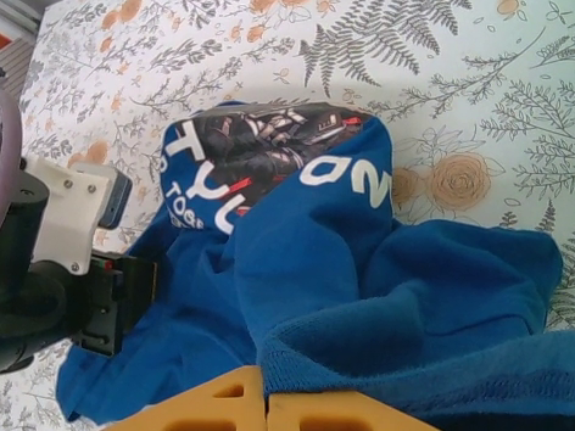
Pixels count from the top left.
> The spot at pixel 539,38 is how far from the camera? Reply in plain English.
Measured from the camera, the spot at pixel 539,38 is 0.318 m away.
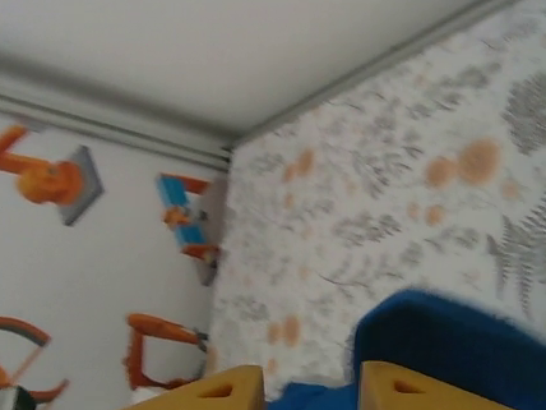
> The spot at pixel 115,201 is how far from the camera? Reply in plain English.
Measured from the camera, the spot at pixel 115,201 is 0.805 m away.
